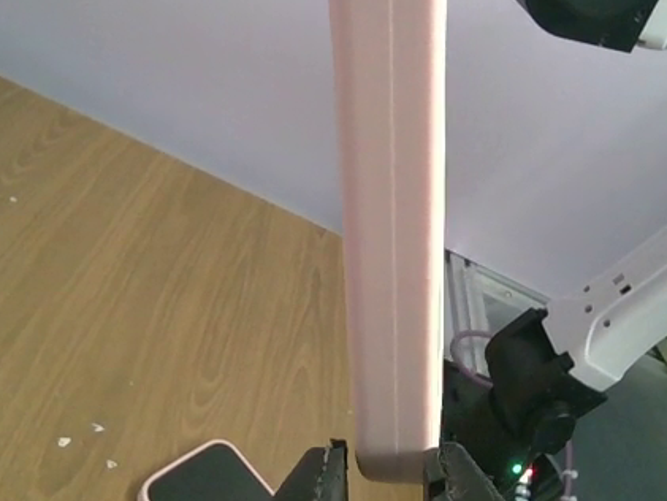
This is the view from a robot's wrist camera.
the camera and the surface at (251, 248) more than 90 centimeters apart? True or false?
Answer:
False.
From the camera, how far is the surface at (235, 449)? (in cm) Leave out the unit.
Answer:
42.8
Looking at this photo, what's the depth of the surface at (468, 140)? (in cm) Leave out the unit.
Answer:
69.6
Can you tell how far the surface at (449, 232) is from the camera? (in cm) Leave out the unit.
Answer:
77.5
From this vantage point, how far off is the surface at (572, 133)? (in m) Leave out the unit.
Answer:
0.681
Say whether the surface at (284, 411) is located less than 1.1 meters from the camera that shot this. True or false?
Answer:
True.
